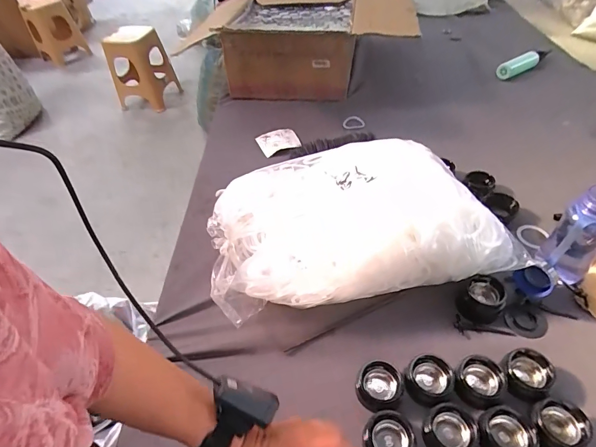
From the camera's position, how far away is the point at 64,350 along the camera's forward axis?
0.926ft

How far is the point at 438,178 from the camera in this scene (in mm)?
603

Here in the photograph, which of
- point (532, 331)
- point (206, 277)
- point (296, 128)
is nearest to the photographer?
point (532, 331)

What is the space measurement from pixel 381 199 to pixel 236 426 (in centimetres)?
37.3

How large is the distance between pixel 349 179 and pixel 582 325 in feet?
1.446

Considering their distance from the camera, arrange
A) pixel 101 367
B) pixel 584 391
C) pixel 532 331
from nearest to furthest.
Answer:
1. pixel 101 367
2. pixel 584 391
3. pixel 532 331

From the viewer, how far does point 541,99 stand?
118.7 centimetres

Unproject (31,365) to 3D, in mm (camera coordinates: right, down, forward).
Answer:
(-160, 85, 223)

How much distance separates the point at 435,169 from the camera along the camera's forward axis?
2.056 feet

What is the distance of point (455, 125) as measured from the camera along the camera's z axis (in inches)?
41.07

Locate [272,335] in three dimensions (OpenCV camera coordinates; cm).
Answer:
(-4.1, 18.0, 59.7)

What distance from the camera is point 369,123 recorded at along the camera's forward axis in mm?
1066

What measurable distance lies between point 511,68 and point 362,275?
1006mm

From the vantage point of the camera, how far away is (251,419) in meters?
0.385

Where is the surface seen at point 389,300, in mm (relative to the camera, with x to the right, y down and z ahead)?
(156, 131, 633)

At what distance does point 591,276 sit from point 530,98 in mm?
780

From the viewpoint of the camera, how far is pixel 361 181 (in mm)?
601

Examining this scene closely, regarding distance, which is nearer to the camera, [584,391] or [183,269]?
[584,391]

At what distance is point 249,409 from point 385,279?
296 mm

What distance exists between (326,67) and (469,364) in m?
0.968

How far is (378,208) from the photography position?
1.891ft

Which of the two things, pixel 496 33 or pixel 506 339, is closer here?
pixel 506 339

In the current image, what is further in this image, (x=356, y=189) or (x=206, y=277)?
(x=206, y=277)
